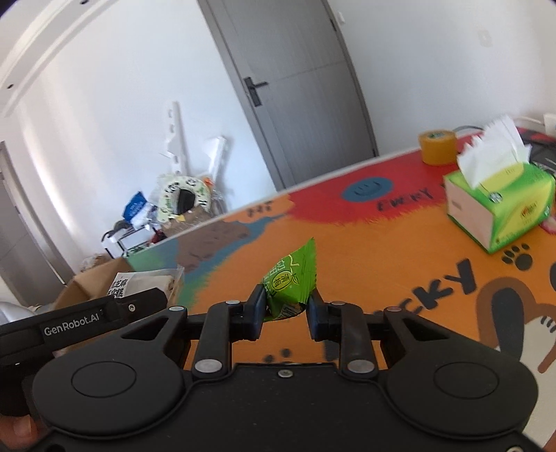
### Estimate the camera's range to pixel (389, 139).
It's roughly 1579 mm from the lens.

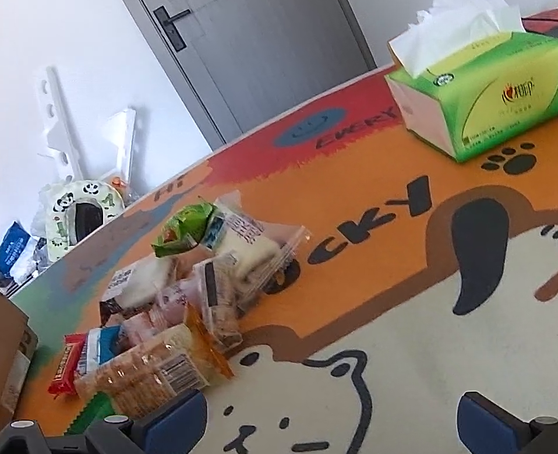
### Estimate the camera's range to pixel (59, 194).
It's roughly 1627 mm from the lens.

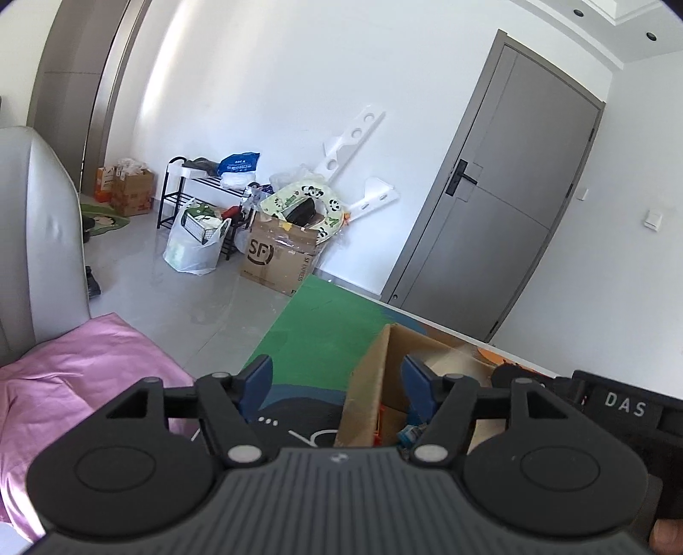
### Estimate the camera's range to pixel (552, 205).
It's roughly 1639 mm from the lens.

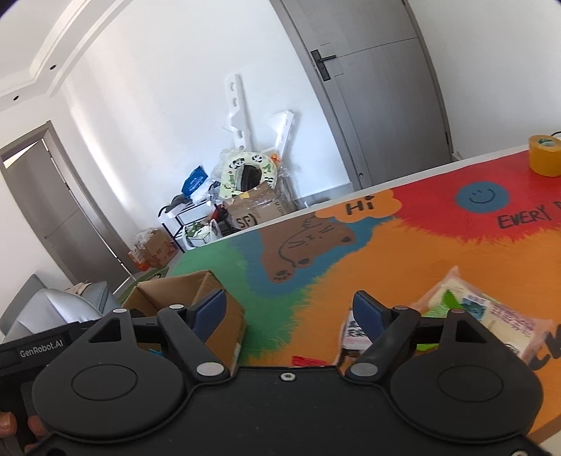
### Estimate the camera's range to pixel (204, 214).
It's roughly 2155 mm from the lens.

